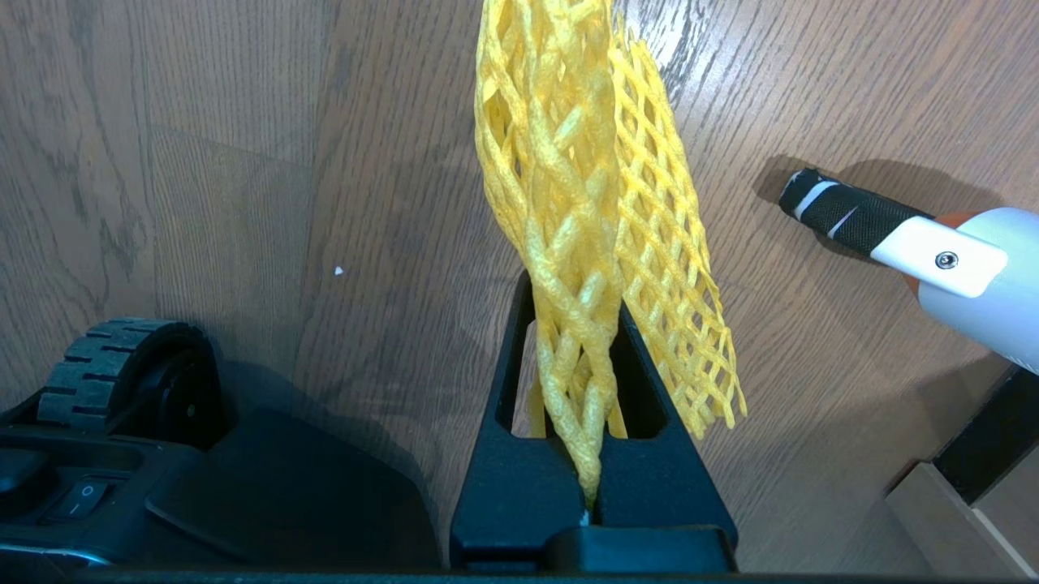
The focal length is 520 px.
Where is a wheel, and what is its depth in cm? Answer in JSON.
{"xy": [120, 349], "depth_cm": 39.4}
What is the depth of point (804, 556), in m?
0.577
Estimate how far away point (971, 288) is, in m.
0.279
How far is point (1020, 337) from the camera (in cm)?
27.1
